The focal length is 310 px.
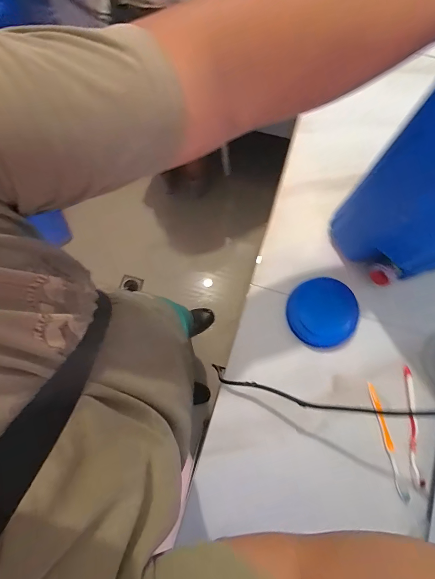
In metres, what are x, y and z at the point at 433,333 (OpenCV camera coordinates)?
(0.381, 0.077, 0.547)

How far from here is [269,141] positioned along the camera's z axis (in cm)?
124.5

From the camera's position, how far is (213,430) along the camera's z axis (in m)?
0.516

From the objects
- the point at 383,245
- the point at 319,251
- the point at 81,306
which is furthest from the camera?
the point at 319,251

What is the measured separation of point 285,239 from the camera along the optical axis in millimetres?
600

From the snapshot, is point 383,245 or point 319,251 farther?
point 319,251

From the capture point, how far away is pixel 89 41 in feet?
0.614

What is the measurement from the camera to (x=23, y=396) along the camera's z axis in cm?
21.0

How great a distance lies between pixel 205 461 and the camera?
1.650ft

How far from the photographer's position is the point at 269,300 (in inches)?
21.72

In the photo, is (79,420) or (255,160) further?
(255,160)

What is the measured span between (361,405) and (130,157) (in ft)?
1.703

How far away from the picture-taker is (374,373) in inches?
20.76

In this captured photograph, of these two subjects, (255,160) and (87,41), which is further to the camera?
(255,160)

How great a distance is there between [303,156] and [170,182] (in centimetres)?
96.1

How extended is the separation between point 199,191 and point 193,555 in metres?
1.406

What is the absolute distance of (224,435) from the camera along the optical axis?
0.514 metres

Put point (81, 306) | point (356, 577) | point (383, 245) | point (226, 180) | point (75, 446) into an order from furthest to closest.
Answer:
point (226, 180) → point (383, 245) → point (81, 306) → point (75, 446) → point (356, 577)

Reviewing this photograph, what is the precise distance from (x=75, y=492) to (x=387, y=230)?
467 mm

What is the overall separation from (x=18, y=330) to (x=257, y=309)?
403 millimetres

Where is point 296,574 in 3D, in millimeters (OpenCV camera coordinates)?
(55, 197, 215)

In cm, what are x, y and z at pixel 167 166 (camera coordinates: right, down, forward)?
(-3.9, -9.7, 24.4)

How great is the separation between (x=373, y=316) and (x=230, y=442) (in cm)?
32.8
